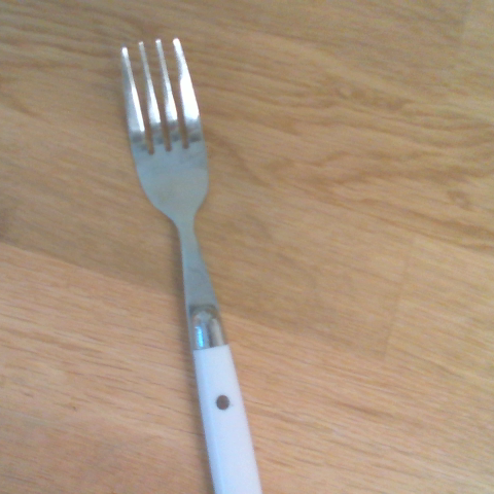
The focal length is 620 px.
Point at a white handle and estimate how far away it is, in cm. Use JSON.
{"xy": [232, 458], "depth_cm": 20.8}
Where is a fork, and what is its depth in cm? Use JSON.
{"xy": [170, 159], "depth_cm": 23.7}
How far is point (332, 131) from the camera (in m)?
0.24
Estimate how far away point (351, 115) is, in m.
0.24
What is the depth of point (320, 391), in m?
0.23
